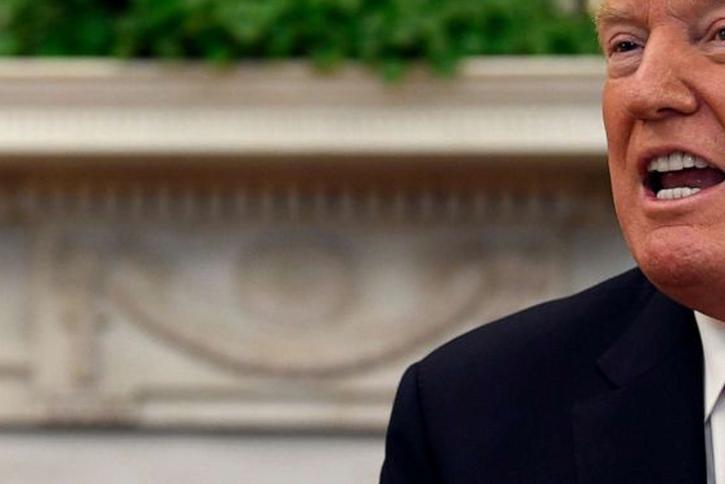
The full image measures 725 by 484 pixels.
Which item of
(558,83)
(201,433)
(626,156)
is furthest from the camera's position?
(201,433)

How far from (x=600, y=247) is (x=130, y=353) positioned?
2.97 ft

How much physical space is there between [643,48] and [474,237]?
13.4 feet

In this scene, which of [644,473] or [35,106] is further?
[35,106]

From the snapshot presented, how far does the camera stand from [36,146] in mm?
5669

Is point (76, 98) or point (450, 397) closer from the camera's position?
point (450, 397)

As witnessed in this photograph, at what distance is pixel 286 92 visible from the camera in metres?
5.52

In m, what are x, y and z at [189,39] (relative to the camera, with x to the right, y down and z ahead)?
(-0.28, -0.33, 5.54)

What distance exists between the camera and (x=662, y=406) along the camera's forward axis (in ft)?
7.16

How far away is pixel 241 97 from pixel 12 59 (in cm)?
46

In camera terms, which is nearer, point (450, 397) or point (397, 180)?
point (450, 397)

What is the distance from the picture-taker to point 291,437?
640cm

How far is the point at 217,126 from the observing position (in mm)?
5548

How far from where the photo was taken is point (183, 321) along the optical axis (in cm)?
628

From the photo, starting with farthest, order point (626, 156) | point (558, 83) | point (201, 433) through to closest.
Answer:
point (201, 433), point (558, 83), point (626, 156)

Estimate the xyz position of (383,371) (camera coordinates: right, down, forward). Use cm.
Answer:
(4, 24, 622)

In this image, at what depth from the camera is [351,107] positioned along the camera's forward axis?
5.52m

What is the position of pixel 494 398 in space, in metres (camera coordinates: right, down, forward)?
(0.09, 0.10, 2.29)

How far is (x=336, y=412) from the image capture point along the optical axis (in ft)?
20.5

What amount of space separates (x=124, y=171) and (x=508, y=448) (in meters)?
3.93

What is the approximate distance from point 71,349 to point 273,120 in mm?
958

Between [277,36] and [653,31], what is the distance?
3.46m

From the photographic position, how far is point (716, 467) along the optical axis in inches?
84.6
